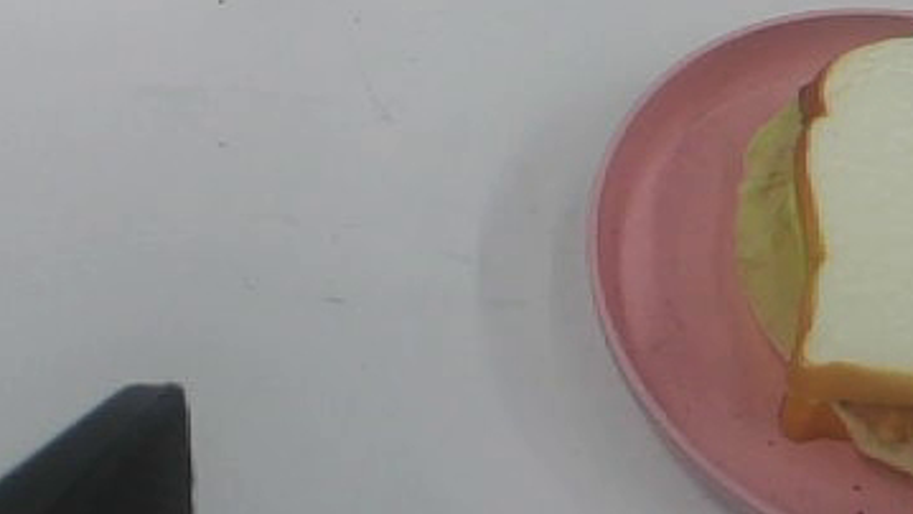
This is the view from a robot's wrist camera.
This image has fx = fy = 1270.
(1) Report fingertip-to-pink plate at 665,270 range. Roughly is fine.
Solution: 31 centimeters
